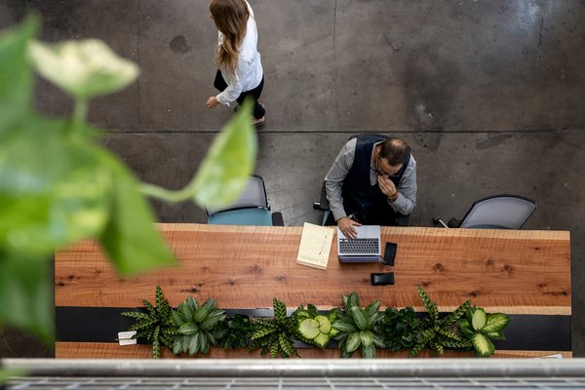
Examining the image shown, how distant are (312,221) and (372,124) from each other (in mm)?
974

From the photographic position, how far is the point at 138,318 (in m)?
2.85

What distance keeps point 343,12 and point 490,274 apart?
2.48 m

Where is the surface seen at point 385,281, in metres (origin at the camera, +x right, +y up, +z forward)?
(0.57, -0.53, 2.96)

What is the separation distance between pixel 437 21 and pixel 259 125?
177 cm

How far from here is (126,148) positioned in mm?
4031

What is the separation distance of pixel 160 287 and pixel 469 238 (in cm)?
194

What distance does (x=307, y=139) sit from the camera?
405 centimetres

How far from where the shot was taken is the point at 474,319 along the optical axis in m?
2.83

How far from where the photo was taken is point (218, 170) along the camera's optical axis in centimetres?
48

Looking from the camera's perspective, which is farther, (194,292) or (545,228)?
(545,228)

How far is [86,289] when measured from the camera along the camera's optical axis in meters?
2.91

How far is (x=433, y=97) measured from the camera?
4.08 metres

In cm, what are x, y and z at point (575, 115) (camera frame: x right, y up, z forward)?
(240, 67, 406)

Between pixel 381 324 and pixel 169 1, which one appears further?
pixel 169 1

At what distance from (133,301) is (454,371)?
219 centimetres

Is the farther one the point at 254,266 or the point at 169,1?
the point at 169,1

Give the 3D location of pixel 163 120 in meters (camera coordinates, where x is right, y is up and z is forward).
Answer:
(-1.09, 0.63, 4.04)

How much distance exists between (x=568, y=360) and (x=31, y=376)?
138 centimetres

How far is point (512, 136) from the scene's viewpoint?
160 inches

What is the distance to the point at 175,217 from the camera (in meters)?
3.98
